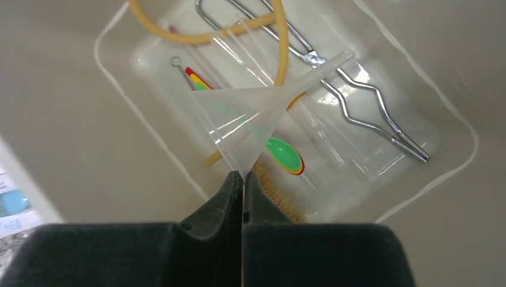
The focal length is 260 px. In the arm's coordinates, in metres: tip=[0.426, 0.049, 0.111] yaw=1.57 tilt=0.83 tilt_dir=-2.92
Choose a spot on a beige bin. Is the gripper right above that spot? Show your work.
Beige bin: pixel (102, 156)
Spot straight below the gripper: (273, 158)
Offset right in the image ≈ -0.089 m
Offset up in the image ≈ 0.011 m
Image right, in the arm's axes = (cos(yaw), sin(yaw)) = (cos(1.57), sin(1.57)) = (0.001, 1.000)
Image up, in the arm's axes = (-sin(yaw), cos(yaw)) = (-1.000, 0.001)
Move = offset right · image right + offset up · image up = -0.089 · (0.001, 1.000) + 0.011 · (-1.000, 0.001) = (-0.011, -0.089) m
Goal = tip + move = (0.426, 0.049) + (-0.011, -0.089) = (0.415, -0.040) m
Length of the move = √((-0.011)² + (-0.089)²) = 0.090 m
Lined up (within 0.02 m)? 0.090 ≥ 0.02, so no
